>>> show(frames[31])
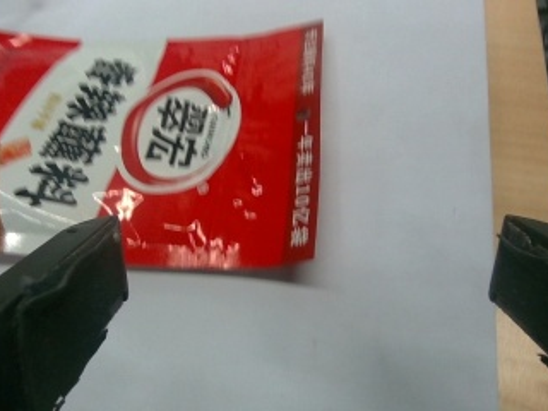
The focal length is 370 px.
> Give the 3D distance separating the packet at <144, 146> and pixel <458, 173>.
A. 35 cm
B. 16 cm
B
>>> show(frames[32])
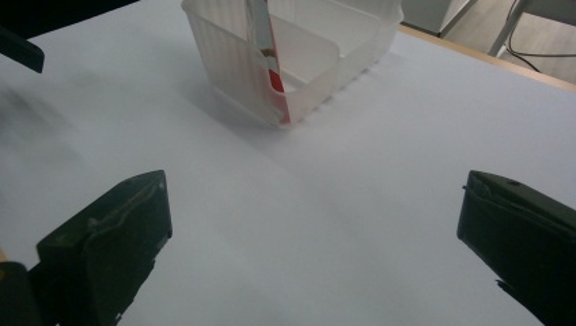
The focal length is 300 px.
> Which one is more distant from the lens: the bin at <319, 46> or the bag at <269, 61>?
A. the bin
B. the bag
A
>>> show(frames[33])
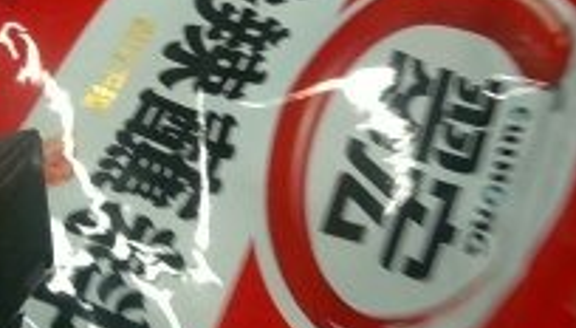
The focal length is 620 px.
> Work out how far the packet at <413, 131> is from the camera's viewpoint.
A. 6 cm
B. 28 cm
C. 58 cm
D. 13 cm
D
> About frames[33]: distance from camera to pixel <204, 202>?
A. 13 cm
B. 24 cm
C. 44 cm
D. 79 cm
A
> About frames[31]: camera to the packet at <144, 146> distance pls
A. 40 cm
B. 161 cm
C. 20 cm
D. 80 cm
C
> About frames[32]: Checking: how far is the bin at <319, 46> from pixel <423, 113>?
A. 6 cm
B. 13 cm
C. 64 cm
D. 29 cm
B
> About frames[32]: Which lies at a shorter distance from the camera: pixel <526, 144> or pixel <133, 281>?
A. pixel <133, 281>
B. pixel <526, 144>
A
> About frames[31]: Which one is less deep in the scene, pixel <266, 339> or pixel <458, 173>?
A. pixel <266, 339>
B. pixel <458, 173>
A
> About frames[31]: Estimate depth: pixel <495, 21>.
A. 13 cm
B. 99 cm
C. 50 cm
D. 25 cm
D
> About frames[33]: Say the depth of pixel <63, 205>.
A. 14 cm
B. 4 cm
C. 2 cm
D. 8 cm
A
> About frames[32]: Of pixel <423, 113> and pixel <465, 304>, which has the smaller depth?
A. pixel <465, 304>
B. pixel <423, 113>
A
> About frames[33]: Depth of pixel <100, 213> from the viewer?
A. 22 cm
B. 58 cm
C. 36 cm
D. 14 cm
D
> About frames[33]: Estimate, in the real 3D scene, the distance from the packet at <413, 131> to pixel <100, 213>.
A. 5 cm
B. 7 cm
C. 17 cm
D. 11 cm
B
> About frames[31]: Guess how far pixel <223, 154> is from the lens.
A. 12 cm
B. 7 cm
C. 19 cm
C
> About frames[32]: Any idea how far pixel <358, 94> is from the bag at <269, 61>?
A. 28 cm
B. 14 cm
B
